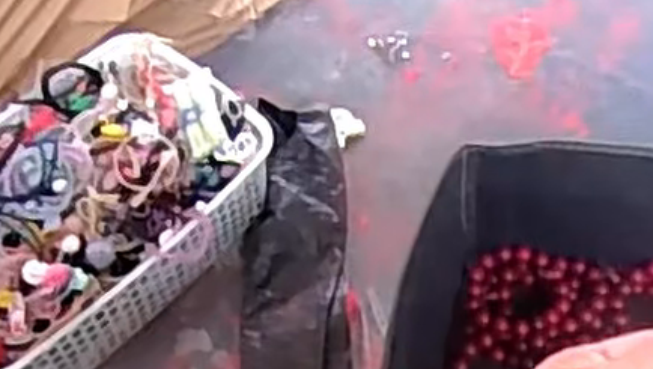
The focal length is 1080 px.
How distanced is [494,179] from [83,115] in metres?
0.32

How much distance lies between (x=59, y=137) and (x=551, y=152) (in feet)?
1.22

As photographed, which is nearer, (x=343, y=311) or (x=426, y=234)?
(x=426, y=234)

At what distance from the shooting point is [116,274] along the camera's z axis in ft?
2.75

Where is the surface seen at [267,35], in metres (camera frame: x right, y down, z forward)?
(-0.058, -0.146, 1.070)

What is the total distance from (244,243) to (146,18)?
0.24 m

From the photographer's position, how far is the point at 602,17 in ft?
3.46

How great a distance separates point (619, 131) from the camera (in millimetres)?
976

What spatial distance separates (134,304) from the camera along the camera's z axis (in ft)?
2.77

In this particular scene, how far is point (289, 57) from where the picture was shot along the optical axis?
3.444ft

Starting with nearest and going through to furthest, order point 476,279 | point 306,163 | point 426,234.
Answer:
point 426,234, point 476,279, point 306,163

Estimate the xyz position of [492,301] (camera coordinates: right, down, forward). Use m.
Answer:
(0.130, 0.092, 0.841)

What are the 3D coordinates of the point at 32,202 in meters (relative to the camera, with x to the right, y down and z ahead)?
(-0.217, 0.013, 0.822)

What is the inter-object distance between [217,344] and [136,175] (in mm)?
152

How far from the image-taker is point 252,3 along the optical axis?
3.525 feet

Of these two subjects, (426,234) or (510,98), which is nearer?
(426,234)

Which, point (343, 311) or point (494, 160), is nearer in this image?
point (494, 160)

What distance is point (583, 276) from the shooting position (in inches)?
33.84

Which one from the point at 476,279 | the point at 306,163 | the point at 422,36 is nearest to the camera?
the point at 476,279

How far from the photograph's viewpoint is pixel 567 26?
1.05 meters

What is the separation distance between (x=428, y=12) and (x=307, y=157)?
0.760ft

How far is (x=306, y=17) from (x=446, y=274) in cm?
39.0

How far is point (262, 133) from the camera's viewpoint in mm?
884
